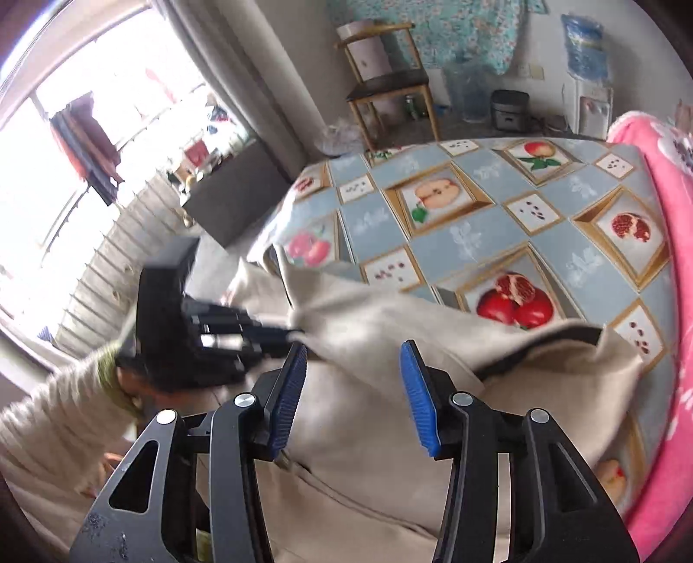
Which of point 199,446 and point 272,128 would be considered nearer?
point 199,446

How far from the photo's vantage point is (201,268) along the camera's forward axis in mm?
1488

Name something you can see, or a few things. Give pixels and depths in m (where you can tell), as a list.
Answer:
- window (87,151)
- rice cooker (510,108): 0.983 m
- wooden chair (386,81): 1.036 m
- beige garment (369,432): 0.204 m

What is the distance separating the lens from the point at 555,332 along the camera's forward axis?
0.501 ft

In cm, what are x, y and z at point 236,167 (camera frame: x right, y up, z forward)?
(-63.3, 62.9, 124.3)

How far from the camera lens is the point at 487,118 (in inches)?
48.48

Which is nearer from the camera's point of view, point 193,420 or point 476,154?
point 193,420

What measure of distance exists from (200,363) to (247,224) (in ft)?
4.78

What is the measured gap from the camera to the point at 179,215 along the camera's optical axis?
6.645 feet

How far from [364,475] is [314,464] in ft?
0.16

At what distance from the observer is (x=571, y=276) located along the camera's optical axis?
21.3 centimetres

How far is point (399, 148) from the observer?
470 millimetres

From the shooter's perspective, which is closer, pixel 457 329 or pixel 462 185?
pixel 457 329

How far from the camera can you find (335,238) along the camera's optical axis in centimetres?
38.5

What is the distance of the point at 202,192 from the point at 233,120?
0.46m

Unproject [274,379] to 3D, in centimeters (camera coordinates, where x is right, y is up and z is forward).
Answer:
(-2.9, -3.5, 9.0)

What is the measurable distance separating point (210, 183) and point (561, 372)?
4.997 ft

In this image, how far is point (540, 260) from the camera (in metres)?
0.24
